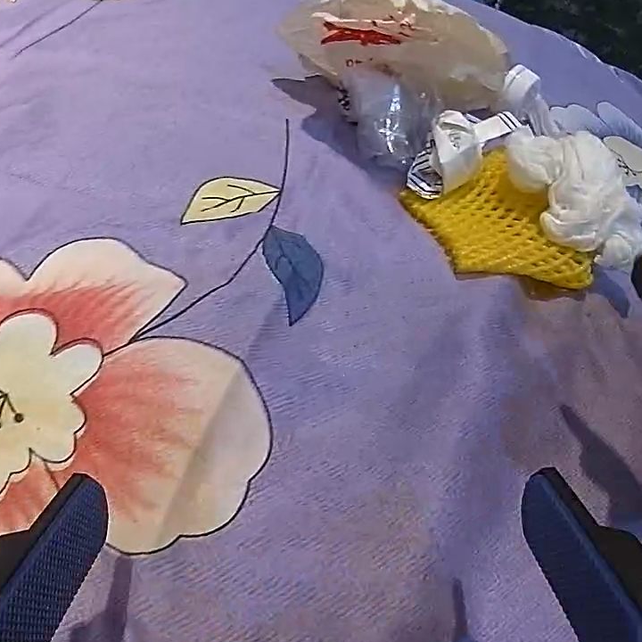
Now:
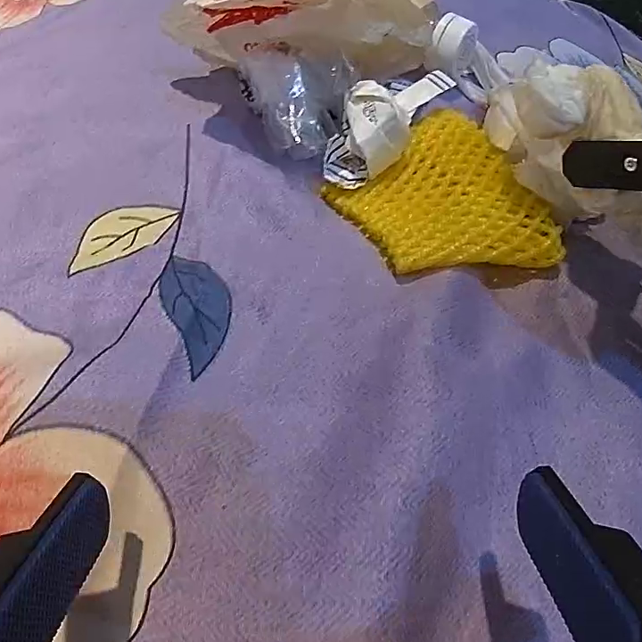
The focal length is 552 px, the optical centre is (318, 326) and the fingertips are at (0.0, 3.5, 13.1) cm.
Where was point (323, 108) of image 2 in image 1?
[411, 127]
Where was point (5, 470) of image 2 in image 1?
[125, 368]
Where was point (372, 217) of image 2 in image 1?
[442, 223]
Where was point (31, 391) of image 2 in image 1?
[154, 308]
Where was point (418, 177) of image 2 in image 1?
[481, 199]
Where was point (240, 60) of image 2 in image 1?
[342, 72]
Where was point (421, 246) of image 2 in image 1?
[480, 252]
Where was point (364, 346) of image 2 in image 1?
[430, 323]
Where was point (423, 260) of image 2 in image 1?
[480, 264]
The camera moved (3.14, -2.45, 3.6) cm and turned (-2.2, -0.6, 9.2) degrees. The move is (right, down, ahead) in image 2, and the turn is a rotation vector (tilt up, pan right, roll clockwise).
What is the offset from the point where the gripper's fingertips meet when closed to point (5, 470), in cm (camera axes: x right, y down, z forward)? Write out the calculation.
Match in image 1: (125, 368)
Lens distortion: too large to triangulate
Depth ≈ 13.4 cm
Right of the camera ≈ -8.8 cm
Down from the camera ≈ 4.1 cm
Offset = (right, down, depth) - fingertips = (-8.8, 4.1, 13.4) - (0.0, 3.5, 13.1) = (-8.8, 0.6, 0.3) cm
Would the fingertips close on that exact spot? no
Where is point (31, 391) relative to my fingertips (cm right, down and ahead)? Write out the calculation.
Match in image 1: (154, 308)
Lens distortion: too large to triangulate
Depth ≈ 15.1 cm
Right of the camera ≈ -8.7 cm
Down from the camera ≈ 2.0 cm
Offset = (right, down, depth) - fingertips = (-8.7, 2.0, 15.1) - (0.0, 3.5, 13.1) = (-8.7, -1.5, 2.0) cm
Would the fingertips close on that exact spot? no
